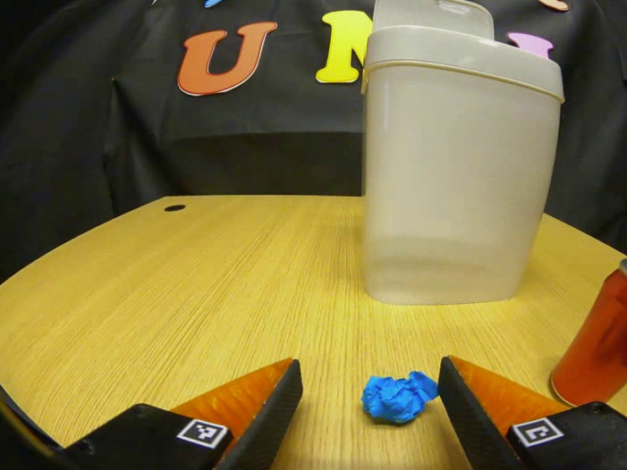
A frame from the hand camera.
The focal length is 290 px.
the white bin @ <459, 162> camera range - 18.9 cm
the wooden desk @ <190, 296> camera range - 26.2 cm
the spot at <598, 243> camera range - 35.2 cm
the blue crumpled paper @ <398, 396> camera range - 12.4 cm
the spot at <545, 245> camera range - 35.7 cm
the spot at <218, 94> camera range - 66.0 cm
